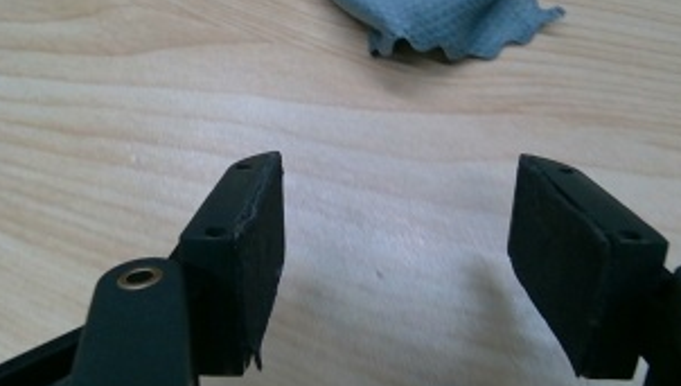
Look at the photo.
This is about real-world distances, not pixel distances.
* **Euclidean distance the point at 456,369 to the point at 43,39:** 163 mm
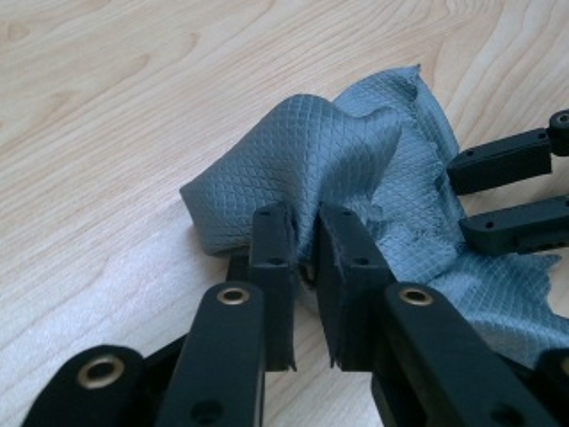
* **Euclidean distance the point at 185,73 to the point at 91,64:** 50 mm
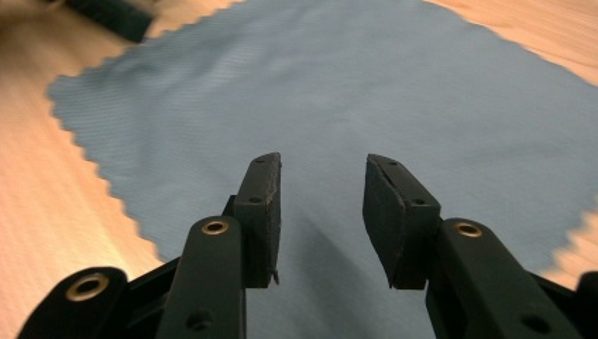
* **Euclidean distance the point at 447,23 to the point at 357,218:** 168 mm
